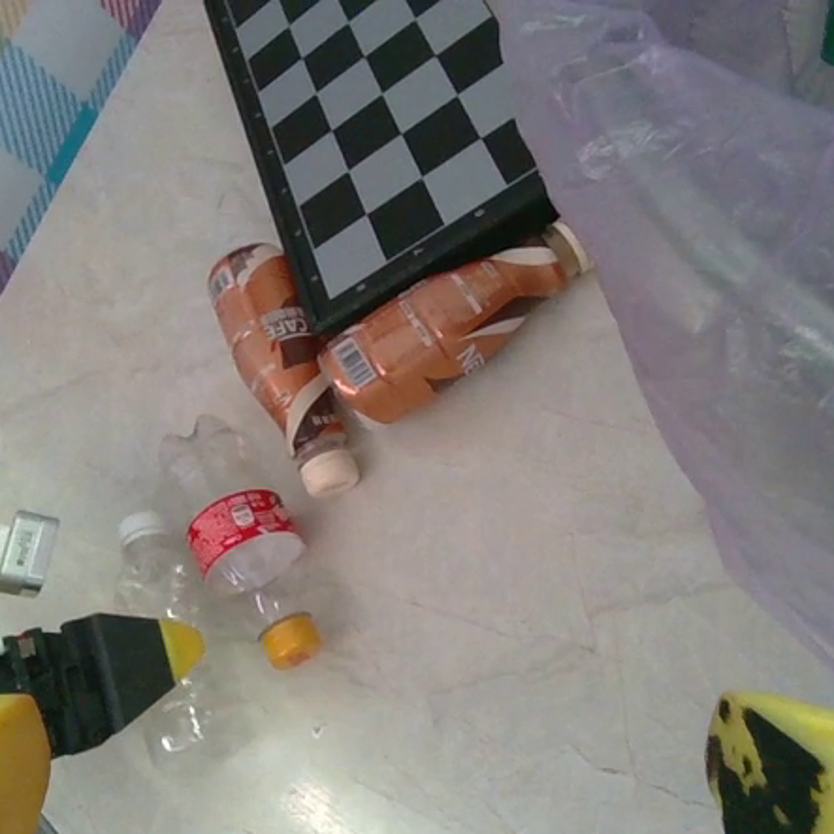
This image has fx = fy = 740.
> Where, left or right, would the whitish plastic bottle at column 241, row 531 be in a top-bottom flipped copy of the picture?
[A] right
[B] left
[B] left
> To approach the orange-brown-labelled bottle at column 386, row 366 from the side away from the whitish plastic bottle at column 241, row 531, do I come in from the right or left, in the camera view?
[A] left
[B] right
[B] right
